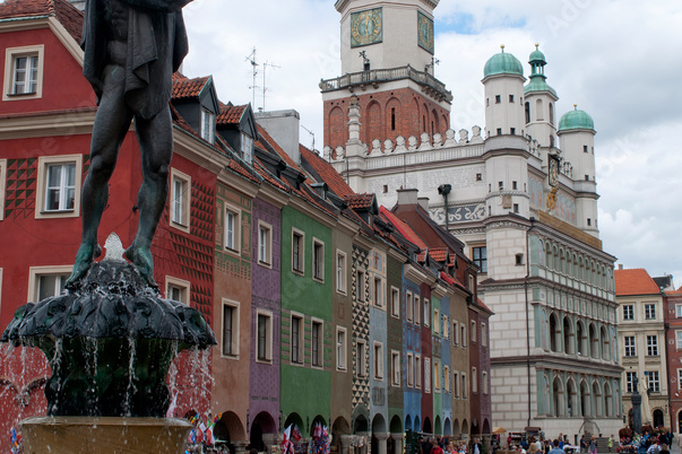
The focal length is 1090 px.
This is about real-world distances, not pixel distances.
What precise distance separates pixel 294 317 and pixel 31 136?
10.9 meters

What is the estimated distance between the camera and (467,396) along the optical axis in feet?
183

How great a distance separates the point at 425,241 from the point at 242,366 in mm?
29824

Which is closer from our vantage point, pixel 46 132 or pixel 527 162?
pixel 46 132

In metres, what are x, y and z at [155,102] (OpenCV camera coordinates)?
(-1.49, -1.01, 8.69)

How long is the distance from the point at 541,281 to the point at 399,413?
102 feet

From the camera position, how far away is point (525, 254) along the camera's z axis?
70.8m

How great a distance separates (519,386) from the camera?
7058 centimetres

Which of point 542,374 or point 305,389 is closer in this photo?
point 305,389

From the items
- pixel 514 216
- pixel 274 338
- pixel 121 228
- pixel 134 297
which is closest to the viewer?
pixel 134 297

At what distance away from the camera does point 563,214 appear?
80300 mm

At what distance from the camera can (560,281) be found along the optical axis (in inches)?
2959

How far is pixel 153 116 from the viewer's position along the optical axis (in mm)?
8712

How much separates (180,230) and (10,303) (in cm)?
416

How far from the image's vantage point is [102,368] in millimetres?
7532

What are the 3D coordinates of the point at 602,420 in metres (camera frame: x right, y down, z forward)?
(18.72, 13.88, 79.37)

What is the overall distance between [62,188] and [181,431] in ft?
55.7

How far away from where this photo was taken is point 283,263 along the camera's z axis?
3149cm

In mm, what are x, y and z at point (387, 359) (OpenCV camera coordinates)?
(1715, 4926, 40707)

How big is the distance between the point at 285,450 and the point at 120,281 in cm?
2262

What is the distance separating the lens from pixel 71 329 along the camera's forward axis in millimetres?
7511

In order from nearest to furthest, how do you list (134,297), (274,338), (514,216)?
(134,297)
(274,338)
(514,216)

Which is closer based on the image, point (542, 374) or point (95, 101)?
point (95, 101)
